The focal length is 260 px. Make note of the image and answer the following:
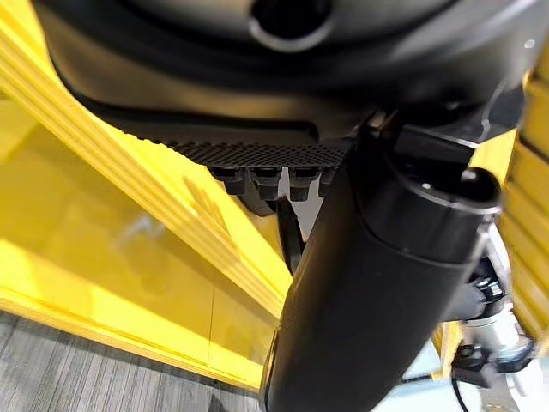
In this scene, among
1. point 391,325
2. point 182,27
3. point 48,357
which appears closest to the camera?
point 182,27

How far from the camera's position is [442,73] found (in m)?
0.042

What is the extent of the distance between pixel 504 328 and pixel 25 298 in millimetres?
700

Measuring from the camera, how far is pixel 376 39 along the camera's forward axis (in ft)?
0.127

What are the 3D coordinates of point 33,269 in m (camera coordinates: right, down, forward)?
(-0.442, 0.091, 0.449)

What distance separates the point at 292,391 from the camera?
0.079 m

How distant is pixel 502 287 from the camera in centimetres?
28.2

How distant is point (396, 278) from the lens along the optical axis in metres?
0.055

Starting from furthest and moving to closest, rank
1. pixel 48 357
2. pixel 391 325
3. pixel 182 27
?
pixel 48 357, pixel 391 325, pixel 182 27

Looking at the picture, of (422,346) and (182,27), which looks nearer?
(182,27)

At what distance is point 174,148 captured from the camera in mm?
75

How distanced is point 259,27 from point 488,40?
0.109ft

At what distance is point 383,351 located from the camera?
6.4cm

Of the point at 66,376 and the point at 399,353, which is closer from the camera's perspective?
the point at 399,353

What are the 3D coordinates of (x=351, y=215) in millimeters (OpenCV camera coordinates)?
(14, 0, 55)

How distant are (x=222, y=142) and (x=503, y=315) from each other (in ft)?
1.240

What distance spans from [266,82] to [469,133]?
1.50 inches

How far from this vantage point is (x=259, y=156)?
0.228ft

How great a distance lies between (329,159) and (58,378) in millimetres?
809

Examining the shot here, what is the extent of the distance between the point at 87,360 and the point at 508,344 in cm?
83.5

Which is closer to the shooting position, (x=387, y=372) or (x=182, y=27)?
(x=182, y=27)

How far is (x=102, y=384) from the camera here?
642mm

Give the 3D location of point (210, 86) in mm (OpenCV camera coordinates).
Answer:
(-14, -23, 46)
